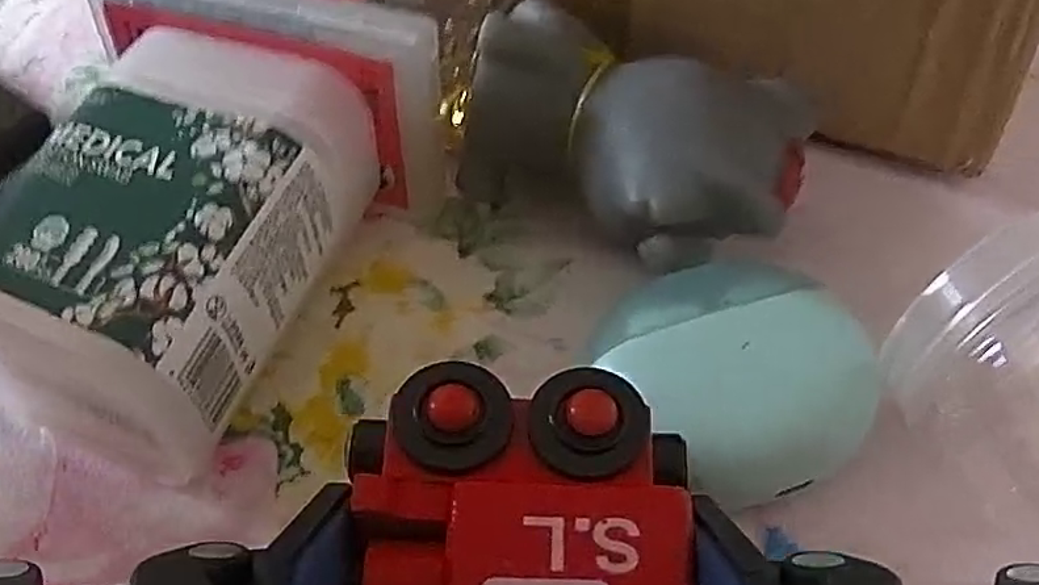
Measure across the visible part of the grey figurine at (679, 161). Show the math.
True size ≈ 7.1 cm
Endpoints: (473, 84), (791, 204)
Size in pixels = √((791 - 473)² + (204 - 84)²) = 340 px
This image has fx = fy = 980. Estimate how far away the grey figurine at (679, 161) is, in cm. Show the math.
Depth = focal length × true size / size in pixels = 980 × 7.1 / 340 = 20.5 cm
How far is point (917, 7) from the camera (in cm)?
20.0
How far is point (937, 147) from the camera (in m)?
0.23
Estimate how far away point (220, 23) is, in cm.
20.0
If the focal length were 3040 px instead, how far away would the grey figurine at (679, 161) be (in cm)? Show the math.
Depth = focal length × true size / size in pixels = 3040 × 7.1 / 340 = 63.5 cm
